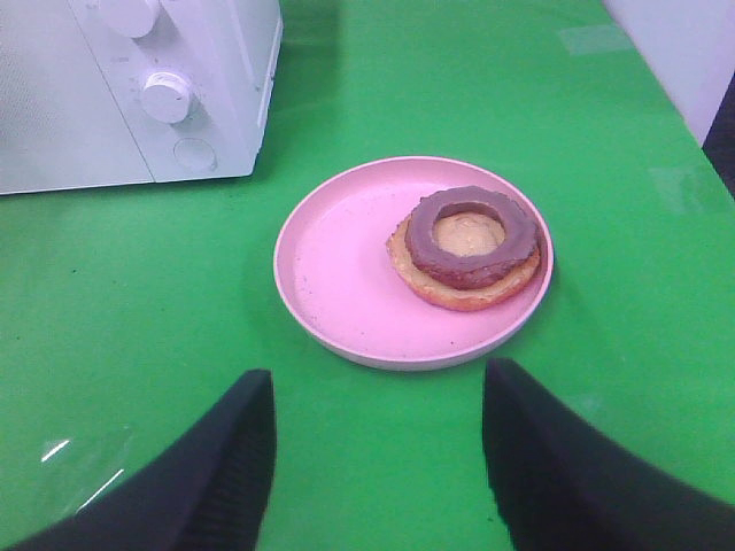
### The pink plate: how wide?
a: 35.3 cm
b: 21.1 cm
b

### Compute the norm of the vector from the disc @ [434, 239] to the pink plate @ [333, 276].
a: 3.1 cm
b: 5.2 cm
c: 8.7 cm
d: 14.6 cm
c

